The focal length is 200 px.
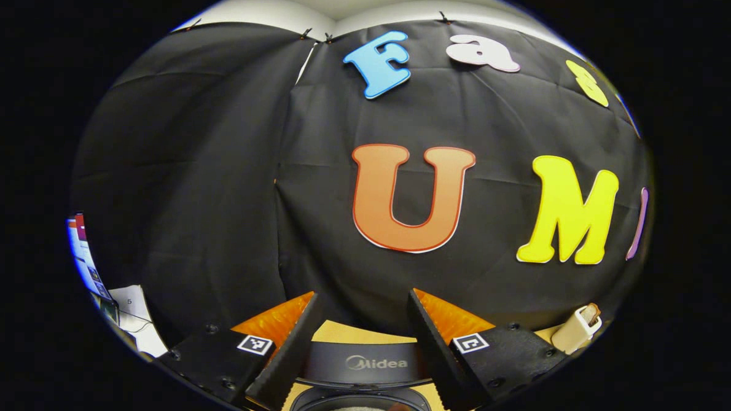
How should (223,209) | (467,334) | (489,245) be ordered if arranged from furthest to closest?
(223,209)
(489,245)
(467,334)

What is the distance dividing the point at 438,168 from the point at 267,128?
0.547 meters

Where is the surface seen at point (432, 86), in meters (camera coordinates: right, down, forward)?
(0.177, -0.360, 0.406)

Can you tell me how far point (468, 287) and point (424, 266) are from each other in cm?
12.7

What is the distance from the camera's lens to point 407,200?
44.6 centimetres

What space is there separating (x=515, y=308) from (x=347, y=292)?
1.568 ft

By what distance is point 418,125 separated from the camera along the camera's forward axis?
43.7 centimetres

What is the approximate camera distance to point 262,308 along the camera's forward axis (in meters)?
0.550

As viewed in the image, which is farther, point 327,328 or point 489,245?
point 327,328

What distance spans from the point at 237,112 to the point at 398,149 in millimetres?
535

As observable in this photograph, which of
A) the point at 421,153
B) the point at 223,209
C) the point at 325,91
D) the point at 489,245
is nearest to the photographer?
the point at 489,245

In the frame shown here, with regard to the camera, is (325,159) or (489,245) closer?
(489,245)

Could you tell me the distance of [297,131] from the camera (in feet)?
1.858

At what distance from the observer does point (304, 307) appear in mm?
116

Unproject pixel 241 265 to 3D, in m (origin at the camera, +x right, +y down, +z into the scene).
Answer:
(-0.409, 0.217, 0.517)

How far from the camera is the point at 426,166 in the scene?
1.415 ft

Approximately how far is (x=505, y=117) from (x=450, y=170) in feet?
0.703

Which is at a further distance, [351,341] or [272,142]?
[272,142]

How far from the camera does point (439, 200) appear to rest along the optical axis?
0.416 m

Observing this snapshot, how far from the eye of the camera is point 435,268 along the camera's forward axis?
1.348ft

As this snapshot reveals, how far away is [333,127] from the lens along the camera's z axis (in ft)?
1.752

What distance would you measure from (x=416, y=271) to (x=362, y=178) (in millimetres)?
296

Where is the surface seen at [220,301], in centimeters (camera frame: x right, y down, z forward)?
(-52.6, 38.3, 47.0)
